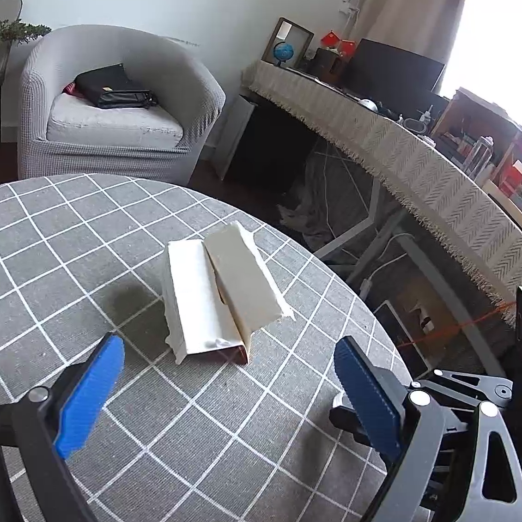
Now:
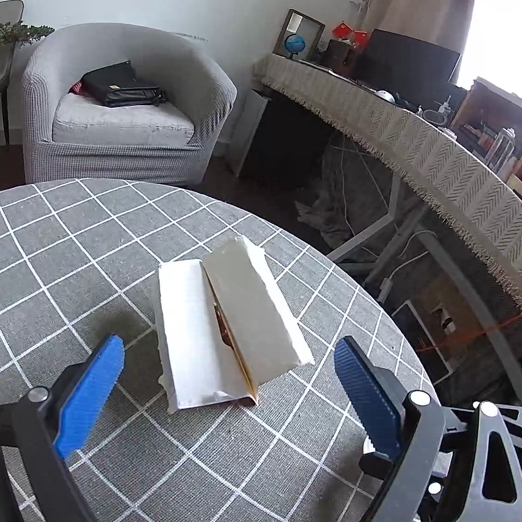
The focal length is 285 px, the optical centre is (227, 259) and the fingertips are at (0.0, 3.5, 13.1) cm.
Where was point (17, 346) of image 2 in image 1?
[40, 313]
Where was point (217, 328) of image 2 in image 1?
[216, 292]
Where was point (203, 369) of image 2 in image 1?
[206, 322]
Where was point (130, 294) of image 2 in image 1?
[138, 271]
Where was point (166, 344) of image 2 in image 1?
[175, 304]
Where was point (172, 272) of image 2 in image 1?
[181, 248]
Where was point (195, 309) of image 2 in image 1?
[198, 276]
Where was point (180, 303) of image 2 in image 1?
[187, 272]
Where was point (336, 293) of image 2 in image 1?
[314, 278]
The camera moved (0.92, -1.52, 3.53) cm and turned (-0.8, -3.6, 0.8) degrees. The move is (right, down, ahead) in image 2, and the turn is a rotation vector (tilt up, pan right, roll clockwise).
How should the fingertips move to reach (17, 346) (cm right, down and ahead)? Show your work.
Same point in image 1: (40, 313)
Lens distortion: too large to triangulate
Depth ≈ 12.0 cm
Right of the camera ≈ -11.6 cm
Down from the camera ≈ 4.8 cm
From the fingertips = (right, down, depth) − fingertips = (-11.6, 4.8, 12.0) − (0.0, 3.5, 13.1) = (-11.6, 1.3, -1.1) cm
Between the fingers? no
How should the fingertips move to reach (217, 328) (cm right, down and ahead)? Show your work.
Same point in image 1: (216, 292)
Lens distortion: small
Without the rotation = (216, 292) rotated by (0.8, 3.6, -0.8) degrees = (234, 288)
Parallax in y = 288 − 328 = -40 px
Pixels from centre = 288 − 259 = 29 px
Depth = (focal length × move down − pixels from centre × move ahead) ÷ parallax = (285 × (-1.52) − 29 × 3.53) ÷ (-40) = (-433.2 − 102.37) ÷ (-40) = -535.57 ÷ (-40) = 13.4 cm
Right of the camera = (x − centre x) × depth ÷ focal length = (217 − 227) × 13.4 ÷ 285 = -0.5 cm
Down from the camera = (y − centre y) × depth ÷ focal length = (328 − 259) × 13.4 ÷ 285 = 3.2 cm
From the fingertips = (right, down, depth) − fingertips = (-0.5, 3.2, 13.4) − (0.0, 3.5, 13.1) = (-0.5, -0.3, 0.3) cm
Between the fingers? yes
